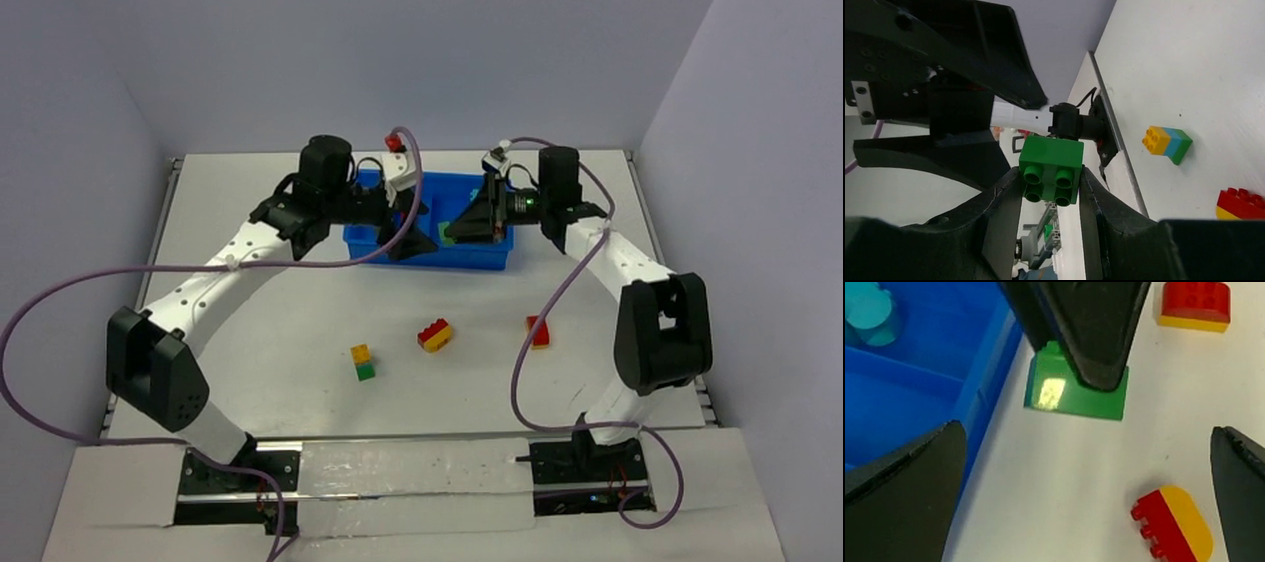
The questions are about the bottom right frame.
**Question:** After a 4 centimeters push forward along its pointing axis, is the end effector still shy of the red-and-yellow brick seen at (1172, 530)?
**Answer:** Yes.

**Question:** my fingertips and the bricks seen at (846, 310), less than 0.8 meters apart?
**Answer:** Yes.

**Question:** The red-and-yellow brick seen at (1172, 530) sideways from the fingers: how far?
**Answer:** Right 5 centimeters.

